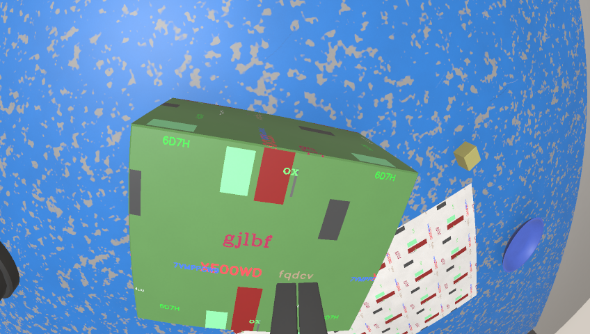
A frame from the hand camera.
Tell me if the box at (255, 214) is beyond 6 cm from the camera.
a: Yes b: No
a
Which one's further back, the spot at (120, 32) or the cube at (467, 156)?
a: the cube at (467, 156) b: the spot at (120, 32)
a
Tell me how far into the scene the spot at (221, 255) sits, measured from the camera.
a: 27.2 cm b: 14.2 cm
b
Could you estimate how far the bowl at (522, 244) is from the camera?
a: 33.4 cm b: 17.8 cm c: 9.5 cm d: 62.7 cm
a
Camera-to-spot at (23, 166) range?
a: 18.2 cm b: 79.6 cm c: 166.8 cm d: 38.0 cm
a
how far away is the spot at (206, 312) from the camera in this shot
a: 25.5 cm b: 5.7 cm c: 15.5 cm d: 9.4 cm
c
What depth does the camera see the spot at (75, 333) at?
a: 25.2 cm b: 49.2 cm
a
